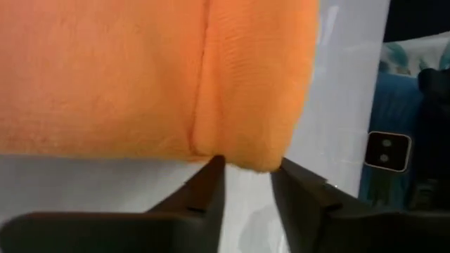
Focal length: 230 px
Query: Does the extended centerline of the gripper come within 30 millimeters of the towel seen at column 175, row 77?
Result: Nope
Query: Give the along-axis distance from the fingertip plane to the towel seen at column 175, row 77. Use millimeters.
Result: Looks like 8 millimeters.
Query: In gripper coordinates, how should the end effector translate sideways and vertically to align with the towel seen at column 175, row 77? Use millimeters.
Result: You'd move 33 millimeters to the left and 42 millimeters up.
